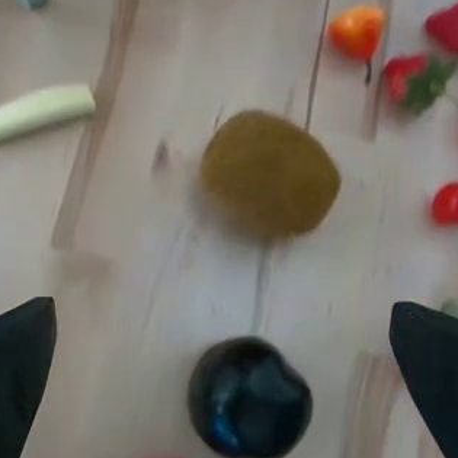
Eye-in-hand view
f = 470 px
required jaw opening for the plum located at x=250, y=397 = 57 millimeters
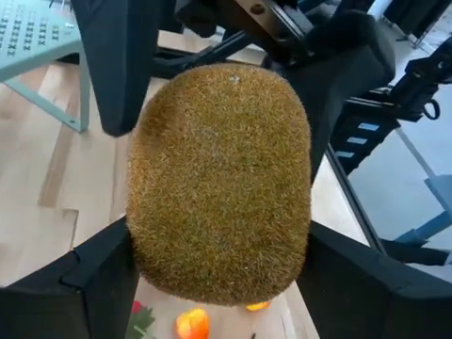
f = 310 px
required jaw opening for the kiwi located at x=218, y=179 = 49 millimeters
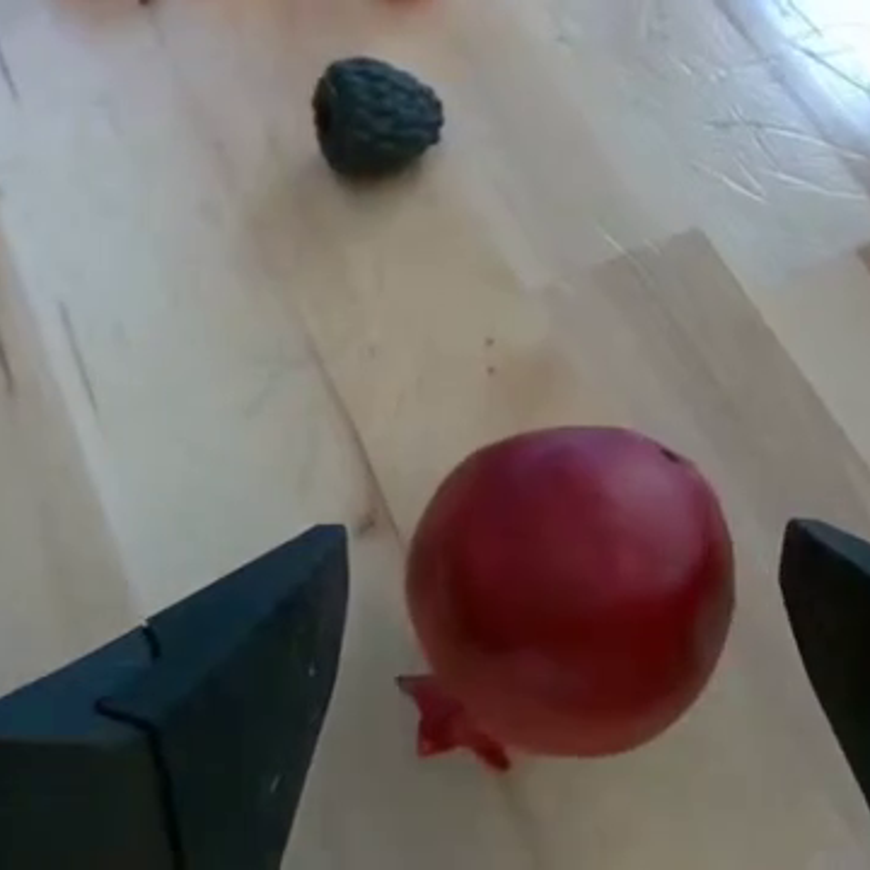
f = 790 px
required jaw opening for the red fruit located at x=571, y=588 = 45 millimeters
